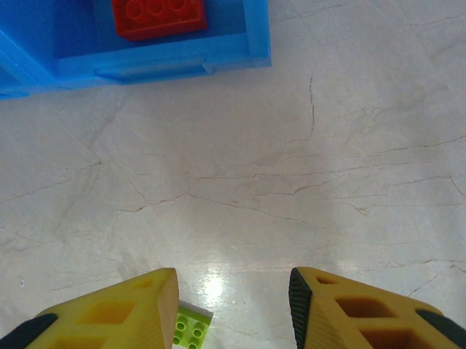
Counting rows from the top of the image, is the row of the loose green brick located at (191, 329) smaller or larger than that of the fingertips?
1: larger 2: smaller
1
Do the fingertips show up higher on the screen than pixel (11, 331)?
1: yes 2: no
1
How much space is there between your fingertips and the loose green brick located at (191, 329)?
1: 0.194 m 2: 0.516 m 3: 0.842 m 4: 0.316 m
1
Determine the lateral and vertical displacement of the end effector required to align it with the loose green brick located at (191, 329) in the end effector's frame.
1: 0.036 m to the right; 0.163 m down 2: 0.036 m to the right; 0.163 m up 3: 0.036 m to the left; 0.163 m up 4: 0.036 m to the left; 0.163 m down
4
